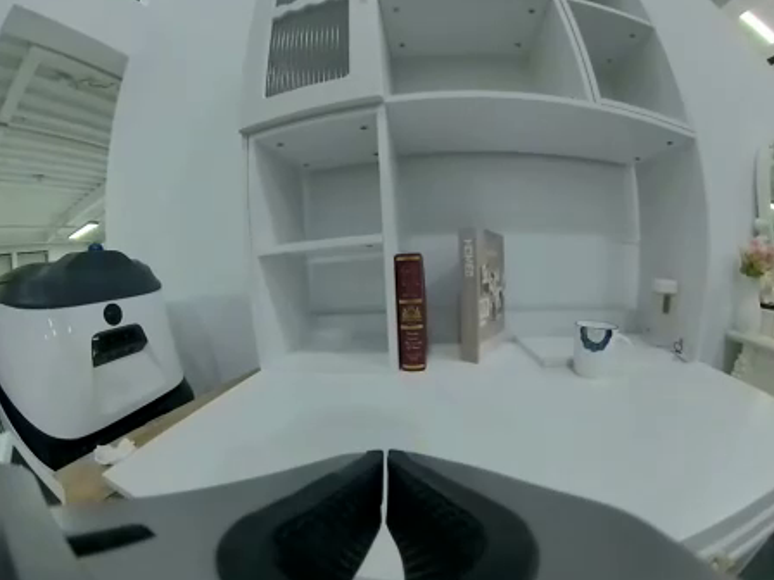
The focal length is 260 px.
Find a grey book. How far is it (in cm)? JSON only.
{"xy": [479, 294], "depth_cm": 50.8}
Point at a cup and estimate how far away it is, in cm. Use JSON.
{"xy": [591, 342], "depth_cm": 38.6}
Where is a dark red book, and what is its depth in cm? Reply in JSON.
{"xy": [410, 311], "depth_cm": 48.5}
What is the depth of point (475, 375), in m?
0.472
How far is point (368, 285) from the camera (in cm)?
72.1
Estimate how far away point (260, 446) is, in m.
0.285
